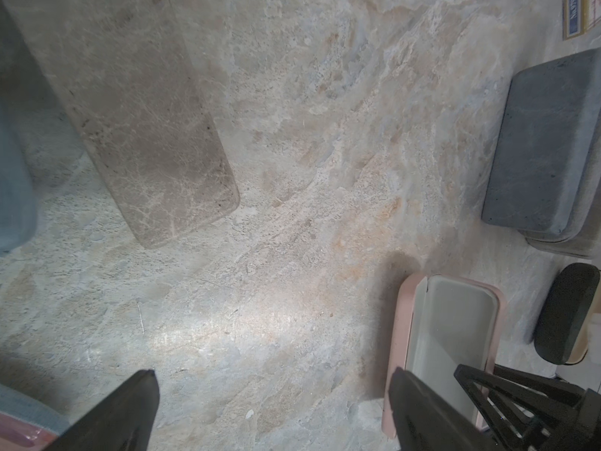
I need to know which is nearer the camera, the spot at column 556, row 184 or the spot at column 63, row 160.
Looks like the spot at column 63, row 160.
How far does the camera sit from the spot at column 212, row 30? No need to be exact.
Somewhere near 6 inches.
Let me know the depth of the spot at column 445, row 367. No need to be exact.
Looks like 11 inches.
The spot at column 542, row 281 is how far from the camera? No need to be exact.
That's 18 inches.
